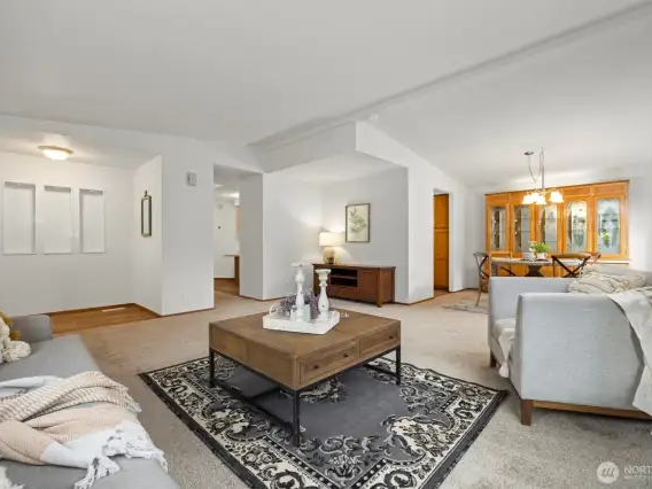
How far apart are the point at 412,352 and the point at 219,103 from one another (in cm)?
340

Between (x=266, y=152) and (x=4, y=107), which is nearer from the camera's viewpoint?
(x=4, y=107)

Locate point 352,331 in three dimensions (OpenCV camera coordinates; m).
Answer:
(0.18, 0.57, 2.21)

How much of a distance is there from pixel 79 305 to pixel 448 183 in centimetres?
675

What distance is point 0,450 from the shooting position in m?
0.99

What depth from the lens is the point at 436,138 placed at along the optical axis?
16.2ft

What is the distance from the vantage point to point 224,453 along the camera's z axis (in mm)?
1659

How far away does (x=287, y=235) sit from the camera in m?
6.28

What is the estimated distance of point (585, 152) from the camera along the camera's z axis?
196 inches

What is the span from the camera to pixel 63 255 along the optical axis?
5.16 metres

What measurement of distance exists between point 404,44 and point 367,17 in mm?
467

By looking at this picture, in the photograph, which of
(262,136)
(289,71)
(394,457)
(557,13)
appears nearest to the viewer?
(394,457)

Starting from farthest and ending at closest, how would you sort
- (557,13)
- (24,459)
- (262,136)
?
(262,136), (557,13), (24,459)

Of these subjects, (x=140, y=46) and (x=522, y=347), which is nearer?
(x=522, y=347)

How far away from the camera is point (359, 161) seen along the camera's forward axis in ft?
16.6

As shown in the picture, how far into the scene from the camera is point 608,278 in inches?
89.0

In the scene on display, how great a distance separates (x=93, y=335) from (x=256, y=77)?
3335 mm

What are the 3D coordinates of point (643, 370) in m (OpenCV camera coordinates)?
(1.63, 0.65, 1.69)

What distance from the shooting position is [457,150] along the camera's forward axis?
17.6 ft

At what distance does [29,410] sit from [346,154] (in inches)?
165

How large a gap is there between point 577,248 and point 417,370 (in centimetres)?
486

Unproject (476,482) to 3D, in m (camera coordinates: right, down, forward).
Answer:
(0.65, 1.03, 1.44)

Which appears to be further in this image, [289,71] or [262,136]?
[262,136]
